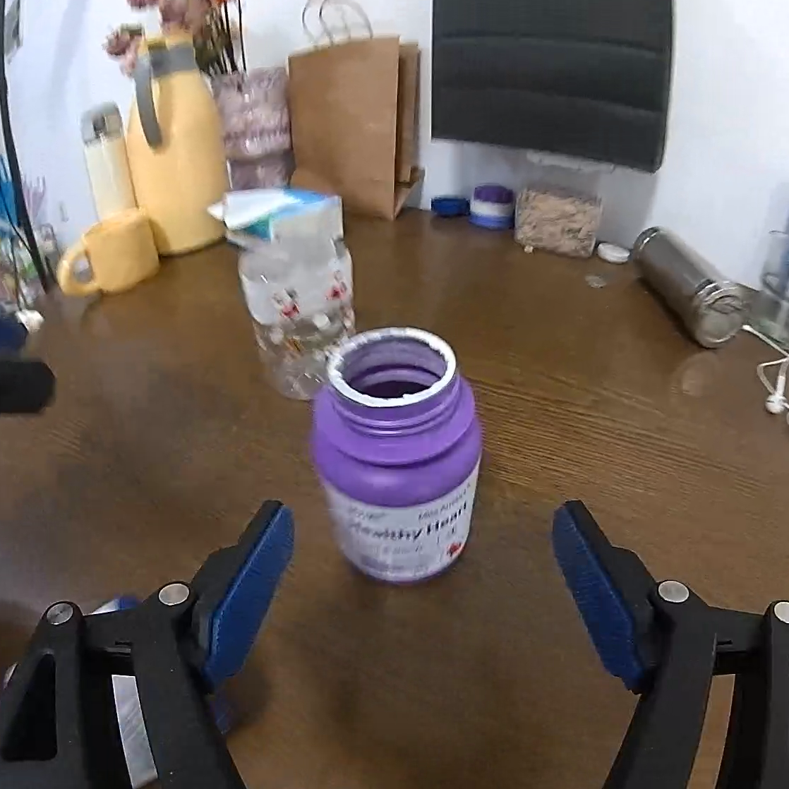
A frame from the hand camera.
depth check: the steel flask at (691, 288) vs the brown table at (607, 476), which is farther the steel flask
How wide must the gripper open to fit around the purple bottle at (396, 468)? approximately 5.8 cm
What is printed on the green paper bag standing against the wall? The paper bag against the wall is brown rather than green, and no print is visible on it.
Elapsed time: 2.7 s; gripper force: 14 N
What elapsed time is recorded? 2.7 s
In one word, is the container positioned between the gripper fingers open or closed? Open
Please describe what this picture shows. A gripper with blue-padded fingers is positioned around a purple and white bottle on a brown wooden table, with a clear jar, a yellow mug, a yellow jug, a paper bag and a metallic flask farther back.
